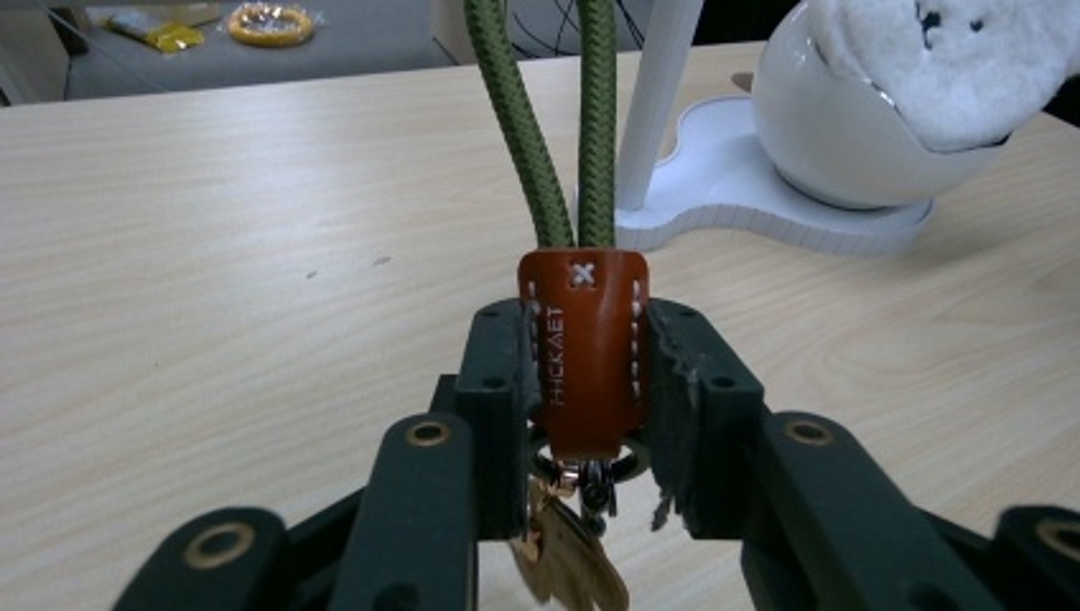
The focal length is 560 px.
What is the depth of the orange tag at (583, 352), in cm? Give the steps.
True span ≈ 3.6 cm
Edges: (583, 250), (583, 459)
Span in the image = 459 - 250 = 209 px
Depth = focal length · true span / span in the image = 560 · 3.6 / 209 = 9.6 cm
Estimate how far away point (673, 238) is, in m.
0.309
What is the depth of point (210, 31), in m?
1.829
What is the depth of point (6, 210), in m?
0.261
